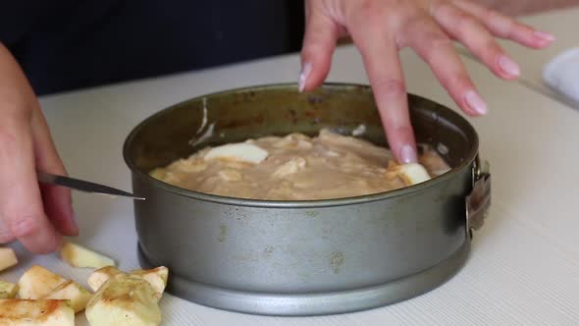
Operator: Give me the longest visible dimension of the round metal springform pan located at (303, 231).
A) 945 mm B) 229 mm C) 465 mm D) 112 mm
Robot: B) 229 mm
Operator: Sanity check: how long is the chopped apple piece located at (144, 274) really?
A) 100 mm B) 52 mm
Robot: B) 52 mm
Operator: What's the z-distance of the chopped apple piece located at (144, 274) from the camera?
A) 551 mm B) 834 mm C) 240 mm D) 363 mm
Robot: B) 834 mm
